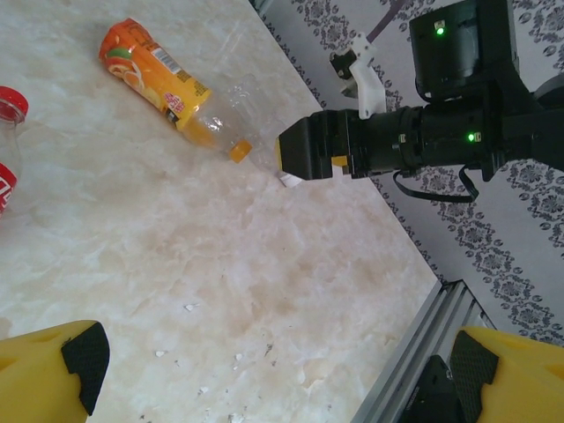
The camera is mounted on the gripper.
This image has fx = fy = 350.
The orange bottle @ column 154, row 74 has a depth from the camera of 0.389 m.
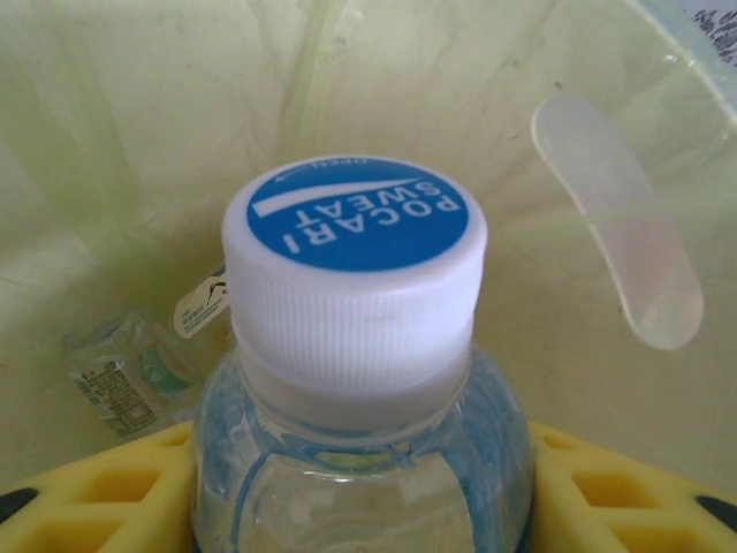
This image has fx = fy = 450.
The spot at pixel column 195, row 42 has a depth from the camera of 0.169 m.
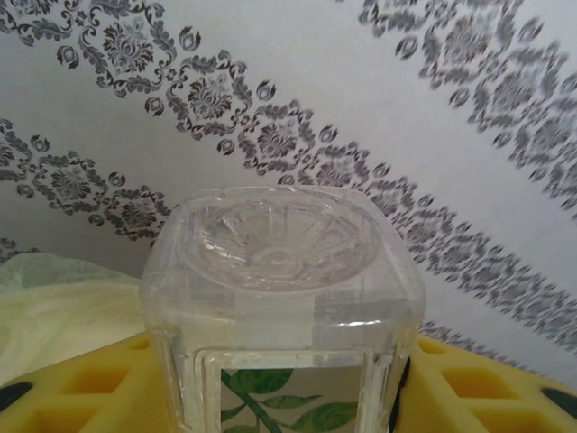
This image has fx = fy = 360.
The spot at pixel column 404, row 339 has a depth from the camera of 0.076 m.
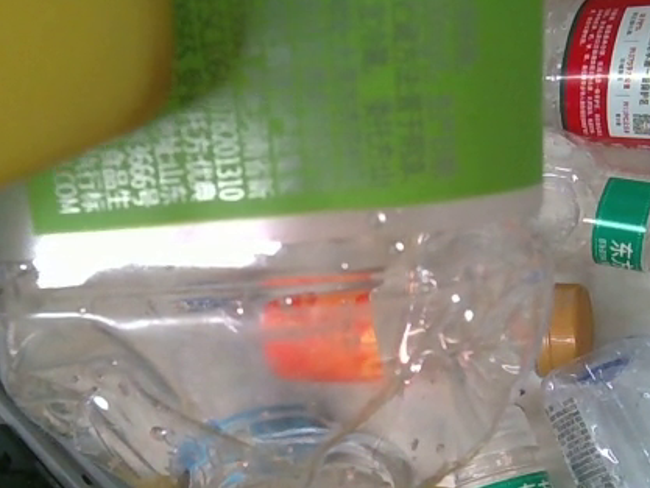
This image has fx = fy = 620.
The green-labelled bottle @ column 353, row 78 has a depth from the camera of 0.053 m.
